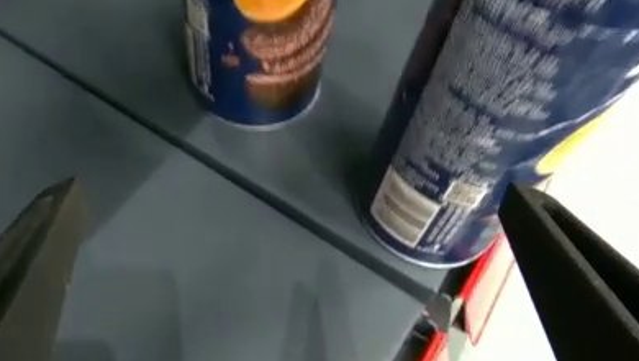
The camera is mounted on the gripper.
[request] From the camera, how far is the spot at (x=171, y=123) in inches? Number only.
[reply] 10.6
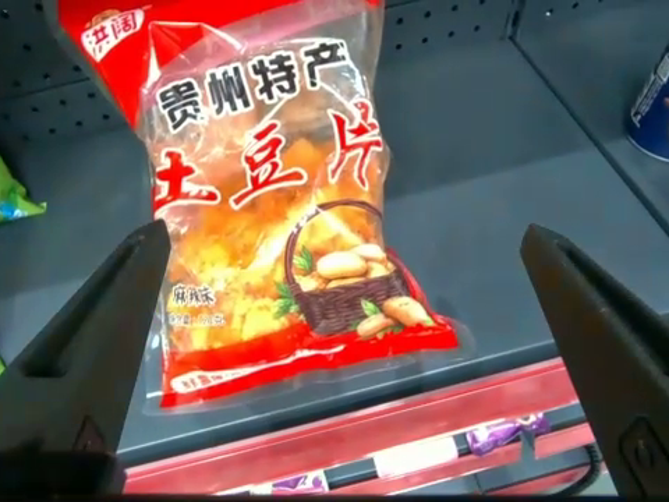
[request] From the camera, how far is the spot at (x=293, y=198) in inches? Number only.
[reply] 10.1
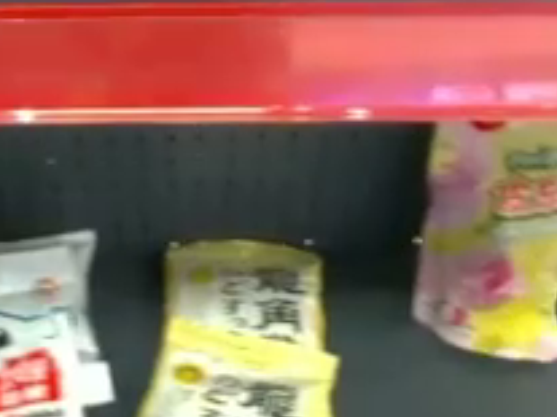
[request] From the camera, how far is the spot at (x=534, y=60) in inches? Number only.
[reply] 13.0
